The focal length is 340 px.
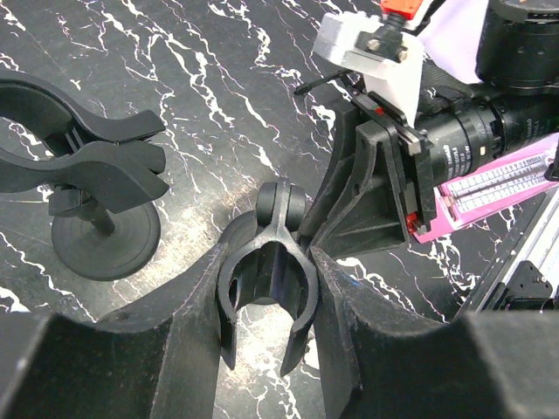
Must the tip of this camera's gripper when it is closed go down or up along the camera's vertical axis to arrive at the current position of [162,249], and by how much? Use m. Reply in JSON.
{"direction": "down", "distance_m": 0.025}

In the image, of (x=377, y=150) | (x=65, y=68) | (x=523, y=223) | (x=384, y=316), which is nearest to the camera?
(x=384, y=316)

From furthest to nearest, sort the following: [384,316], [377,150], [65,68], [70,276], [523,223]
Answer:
[523,223]
[65,68]
[70,276]
[377,150]
[384,316]

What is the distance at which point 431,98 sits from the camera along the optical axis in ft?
0.773

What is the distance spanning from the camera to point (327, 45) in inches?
7.51

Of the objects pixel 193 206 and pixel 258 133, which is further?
pixel 258 133

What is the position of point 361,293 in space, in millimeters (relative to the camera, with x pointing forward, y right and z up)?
(92, 24, -22)

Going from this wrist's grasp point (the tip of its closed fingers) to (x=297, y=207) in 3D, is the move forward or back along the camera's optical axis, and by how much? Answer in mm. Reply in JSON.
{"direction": "back", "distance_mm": 19}

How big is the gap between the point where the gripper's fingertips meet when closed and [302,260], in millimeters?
31

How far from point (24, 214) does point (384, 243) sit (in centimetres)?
36.5

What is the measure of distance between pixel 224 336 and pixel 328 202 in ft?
0.568

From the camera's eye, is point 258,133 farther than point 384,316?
Yes

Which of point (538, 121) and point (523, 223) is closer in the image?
point (538, 121)

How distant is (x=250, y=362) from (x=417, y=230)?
0.830 ft

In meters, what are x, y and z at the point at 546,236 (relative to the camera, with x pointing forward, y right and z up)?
(0.597, 0.483, -0.042)

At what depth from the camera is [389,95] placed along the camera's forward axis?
206mm

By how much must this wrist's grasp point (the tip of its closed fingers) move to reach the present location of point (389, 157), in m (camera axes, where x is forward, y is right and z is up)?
(0.061, 0.074, 0.052)

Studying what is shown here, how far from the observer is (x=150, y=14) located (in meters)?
0.460

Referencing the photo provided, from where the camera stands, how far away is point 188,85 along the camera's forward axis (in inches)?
17.85

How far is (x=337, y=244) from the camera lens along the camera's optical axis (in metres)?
0.269

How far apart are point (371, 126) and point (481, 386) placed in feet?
0.640

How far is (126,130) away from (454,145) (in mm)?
202

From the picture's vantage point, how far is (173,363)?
0.062 m

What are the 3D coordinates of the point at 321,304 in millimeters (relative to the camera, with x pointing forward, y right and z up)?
(103, 15, -28)

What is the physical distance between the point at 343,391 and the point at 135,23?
515 millimetres

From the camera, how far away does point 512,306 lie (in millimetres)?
518

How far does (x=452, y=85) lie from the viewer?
0.773 ft
